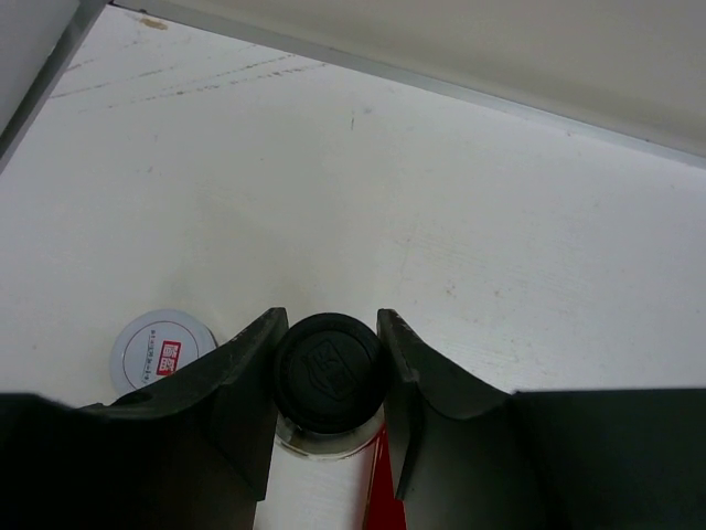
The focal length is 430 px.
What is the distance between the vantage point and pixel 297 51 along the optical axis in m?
0.461

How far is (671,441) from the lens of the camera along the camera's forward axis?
0.101 ft

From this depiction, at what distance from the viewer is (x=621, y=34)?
1.246ft

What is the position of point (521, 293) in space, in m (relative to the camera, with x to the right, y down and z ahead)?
(0.160, 0.020, 0.389)

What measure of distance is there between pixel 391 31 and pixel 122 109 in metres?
0.284

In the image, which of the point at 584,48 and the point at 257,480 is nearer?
the point at 257,480

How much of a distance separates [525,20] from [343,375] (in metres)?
0.418

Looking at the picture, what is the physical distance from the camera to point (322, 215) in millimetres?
397

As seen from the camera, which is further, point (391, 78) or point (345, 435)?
point (391, 78)

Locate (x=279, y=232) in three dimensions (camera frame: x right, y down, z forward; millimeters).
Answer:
(-59, -35, 389)

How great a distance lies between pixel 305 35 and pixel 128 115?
0.683 ft

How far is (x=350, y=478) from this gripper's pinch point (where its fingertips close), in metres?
0.231

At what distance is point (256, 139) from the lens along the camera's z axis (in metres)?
0.417

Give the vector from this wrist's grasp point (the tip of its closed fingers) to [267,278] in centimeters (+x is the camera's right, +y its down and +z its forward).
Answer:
(-6.3, -1.0, 22.6)

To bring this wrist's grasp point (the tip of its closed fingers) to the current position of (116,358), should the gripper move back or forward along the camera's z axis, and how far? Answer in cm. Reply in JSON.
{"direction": "forward", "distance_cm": 10.5}

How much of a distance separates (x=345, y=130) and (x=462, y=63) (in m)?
0.157

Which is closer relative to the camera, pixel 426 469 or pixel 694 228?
pixel 426 469

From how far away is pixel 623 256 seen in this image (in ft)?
1.341

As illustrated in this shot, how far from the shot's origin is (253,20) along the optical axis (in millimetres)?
474

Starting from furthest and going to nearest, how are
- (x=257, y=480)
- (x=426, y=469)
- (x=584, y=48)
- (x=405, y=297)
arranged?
(x=584, y=48)
(x=405, y=297)
(x=257, y=480)
(x=426, y=469)

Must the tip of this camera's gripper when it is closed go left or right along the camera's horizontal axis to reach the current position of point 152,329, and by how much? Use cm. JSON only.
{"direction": "left", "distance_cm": 11.3}

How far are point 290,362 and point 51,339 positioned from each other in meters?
0.323

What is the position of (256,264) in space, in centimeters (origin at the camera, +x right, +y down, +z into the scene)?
(-7.8, -0.6, 37.8)

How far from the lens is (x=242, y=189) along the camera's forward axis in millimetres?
400

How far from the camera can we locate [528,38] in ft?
1.351

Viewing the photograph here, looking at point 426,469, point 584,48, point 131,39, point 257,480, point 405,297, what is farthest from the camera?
point 131,39

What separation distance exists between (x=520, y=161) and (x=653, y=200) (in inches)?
5.56
